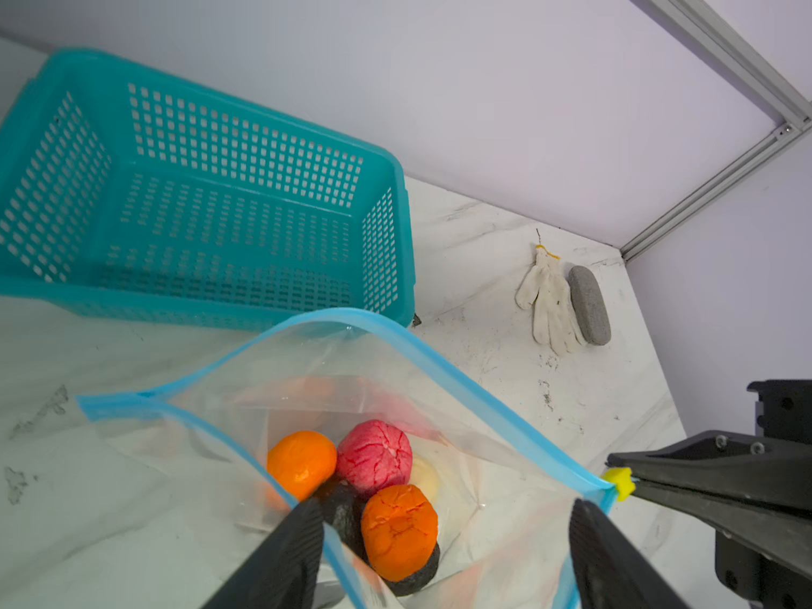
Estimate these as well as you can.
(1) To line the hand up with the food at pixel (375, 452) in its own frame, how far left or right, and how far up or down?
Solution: 6.4 cm left, then 16.0 cm down
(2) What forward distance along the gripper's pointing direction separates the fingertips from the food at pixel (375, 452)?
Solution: 18.0 cm
